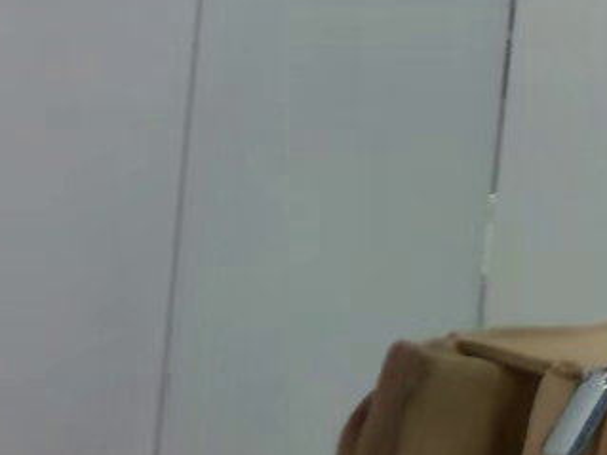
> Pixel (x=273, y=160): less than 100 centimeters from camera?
yes
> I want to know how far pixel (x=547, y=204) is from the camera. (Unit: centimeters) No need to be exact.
The depth is 98 centimeters.
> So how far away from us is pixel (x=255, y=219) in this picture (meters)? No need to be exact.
Estimated at 0.71 meters.
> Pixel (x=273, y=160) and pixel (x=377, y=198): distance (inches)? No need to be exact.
Around 5 inches.
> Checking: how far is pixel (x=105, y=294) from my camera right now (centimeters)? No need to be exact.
About 60 centimeters from the camera.
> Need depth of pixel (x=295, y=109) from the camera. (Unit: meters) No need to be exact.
Estimated at 0.74 meters.
